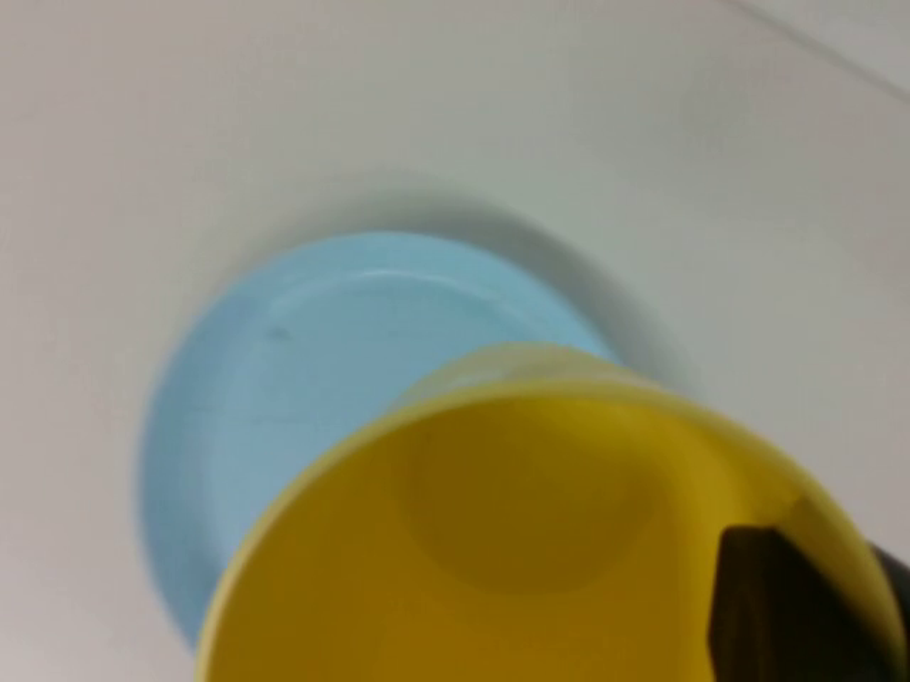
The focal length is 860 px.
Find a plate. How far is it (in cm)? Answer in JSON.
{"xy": [299, 368], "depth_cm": 33.0}
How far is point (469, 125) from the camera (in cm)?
33.5
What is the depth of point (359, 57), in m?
0.34
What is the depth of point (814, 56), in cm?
31.6
